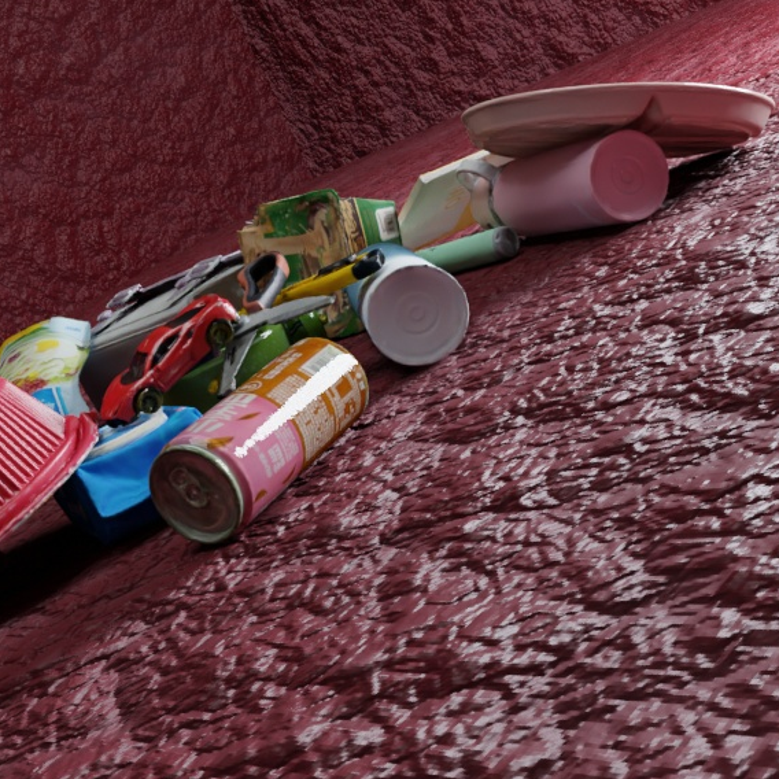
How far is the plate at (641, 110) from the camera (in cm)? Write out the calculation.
Edges: (462, 120), (768, 120)
Real span: about 23.5 cm
Apparent span = 768 - 462 = 306 px
Focal length: about 1260 px
Depth = focal length * real span / apparent span = 1260 * 23.5 / 306 = 96.8 cm
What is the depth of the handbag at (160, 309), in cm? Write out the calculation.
Edges: (80, 375), (243, 260)
Real span: about 18.2 cm
Apparent span = sqrt((243 - 80)^2 + (375 - 260)^2) = 199 px
Depth = focal length * real span / apparent span = 1260 * 18.2 / 199 = 115.2 cm
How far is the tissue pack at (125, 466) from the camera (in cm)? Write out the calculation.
Edges: (190, 406), (96, 540)
Real span: about 10.1 cm
Apparent span = sqrt((190 - 96)^2 + (540 - 406)^2) = 164 px
Depth = focal length * real span / apparent span = 1260 * 10.1 / 164 = 77.6 cm
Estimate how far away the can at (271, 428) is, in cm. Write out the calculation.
Edges: (168, 524), (347, 351)
Real span: about 13.4 cm
Apparent span = sqrt((347 - 168)^2 + (524 - 351)^2) = 249 px
Depth = focal length * real span / apparent span = 1260 * 13.4 / 249 = 67.8 cm
